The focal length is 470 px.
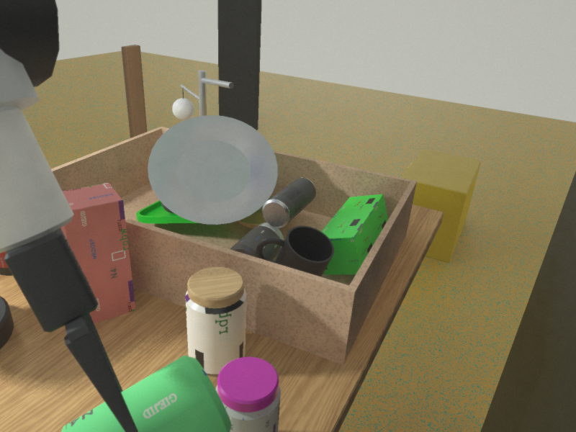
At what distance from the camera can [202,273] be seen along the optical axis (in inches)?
23.20

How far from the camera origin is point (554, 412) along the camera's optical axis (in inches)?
21.62

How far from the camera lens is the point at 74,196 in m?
0.622

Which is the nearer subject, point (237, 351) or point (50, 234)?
point (50, 234)

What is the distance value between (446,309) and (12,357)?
1482 millimetres

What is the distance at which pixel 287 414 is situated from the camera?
0.557 m

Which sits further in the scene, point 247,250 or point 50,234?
point 247,250

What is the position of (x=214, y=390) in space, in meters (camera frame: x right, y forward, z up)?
(-0.054, 0.348, -0.129)

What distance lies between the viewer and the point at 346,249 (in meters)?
0.771

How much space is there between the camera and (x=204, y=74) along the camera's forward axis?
1.110 m

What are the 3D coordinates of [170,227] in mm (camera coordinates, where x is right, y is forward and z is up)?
(-231, 927, -22)

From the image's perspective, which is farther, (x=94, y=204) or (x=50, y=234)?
(x=94, y=204)

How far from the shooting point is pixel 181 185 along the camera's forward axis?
84.0cm

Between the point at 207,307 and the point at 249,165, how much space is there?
0.383 metres

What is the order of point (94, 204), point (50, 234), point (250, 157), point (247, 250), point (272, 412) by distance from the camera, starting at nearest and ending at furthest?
1. point (50, 234)
2. point (272, 412)
3. point (94, 204)
4. point (247, 250)
5. point (250, 157)

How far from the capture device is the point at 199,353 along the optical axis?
0.586 metres

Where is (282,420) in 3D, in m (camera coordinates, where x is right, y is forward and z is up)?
(-0.006, 0.548, -0.238)

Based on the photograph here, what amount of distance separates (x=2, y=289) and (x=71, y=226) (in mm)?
238

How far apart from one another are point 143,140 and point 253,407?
2.501 ft

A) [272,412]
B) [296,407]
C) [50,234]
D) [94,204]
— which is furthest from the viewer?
[94,204]

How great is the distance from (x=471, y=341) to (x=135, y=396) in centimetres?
148.6

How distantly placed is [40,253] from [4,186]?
4.4cm

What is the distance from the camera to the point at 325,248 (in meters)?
0.750
